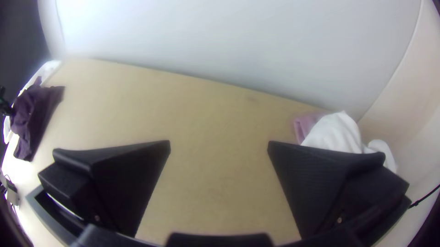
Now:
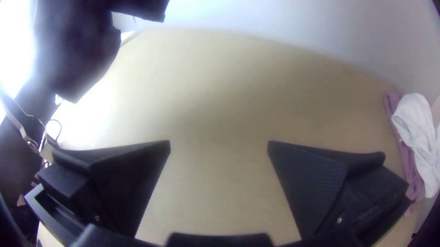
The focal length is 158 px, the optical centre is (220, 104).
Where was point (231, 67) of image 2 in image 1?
[129, 110]
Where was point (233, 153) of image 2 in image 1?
hidden
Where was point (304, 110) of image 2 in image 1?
[190, 153]
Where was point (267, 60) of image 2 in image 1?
[163, 99]
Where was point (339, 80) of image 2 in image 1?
[237, 113]
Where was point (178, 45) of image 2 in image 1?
[91, 84]
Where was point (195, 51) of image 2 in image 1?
[103, 92]
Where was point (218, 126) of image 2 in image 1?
hidden
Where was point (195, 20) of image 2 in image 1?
[112, 48]
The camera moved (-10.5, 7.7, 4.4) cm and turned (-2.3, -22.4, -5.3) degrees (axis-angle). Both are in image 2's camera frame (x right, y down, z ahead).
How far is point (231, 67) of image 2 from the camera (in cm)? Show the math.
In image 1: (129, 110)
Lens distortion: too large to triangulate
Estimated depth ≈ 37.1 cm
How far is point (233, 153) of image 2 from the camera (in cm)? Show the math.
In image 1: hidden, so can't triangulate
Estimated depth ≈ 23.4 cm
